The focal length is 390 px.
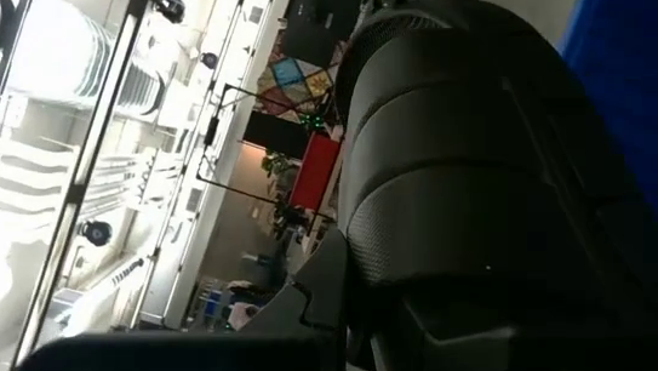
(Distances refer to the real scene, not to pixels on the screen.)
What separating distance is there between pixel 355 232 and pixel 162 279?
4829 millimetres

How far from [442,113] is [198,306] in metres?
4.800

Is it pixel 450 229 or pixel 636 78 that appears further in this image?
pixel 636 78

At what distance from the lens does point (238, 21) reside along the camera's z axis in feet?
13.606

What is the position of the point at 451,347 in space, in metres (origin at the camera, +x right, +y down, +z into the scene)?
(0.015, 0.020, 0.049)

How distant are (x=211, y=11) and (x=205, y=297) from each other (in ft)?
10.366

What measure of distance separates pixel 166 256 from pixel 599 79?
15.076 feet

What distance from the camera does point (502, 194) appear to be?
86 mm

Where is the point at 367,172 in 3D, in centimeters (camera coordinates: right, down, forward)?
(1.0, -0.3, 10.2)

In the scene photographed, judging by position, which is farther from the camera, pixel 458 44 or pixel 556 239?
pixel 458 44

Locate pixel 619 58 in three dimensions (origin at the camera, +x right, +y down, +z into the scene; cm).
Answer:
(29.8, -13.0, 40.6)

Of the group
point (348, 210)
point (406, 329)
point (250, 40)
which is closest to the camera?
point (406, 329)

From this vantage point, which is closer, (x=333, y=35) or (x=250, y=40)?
(x=333, y=35)

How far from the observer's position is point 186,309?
175.10 inches

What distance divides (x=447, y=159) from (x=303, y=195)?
2.805 m

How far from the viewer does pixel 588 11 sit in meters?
0.399

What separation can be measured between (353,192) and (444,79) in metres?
0.040

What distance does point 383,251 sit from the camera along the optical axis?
8.5 cm

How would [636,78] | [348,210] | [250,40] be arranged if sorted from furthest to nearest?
1. [250,40]
2. [636,78]
3. [348,210]

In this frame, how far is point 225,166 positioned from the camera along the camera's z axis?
4.340 meters

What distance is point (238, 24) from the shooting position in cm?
415.3

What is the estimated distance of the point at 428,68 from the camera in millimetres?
112

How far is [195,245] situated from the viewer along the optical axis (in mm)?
4396
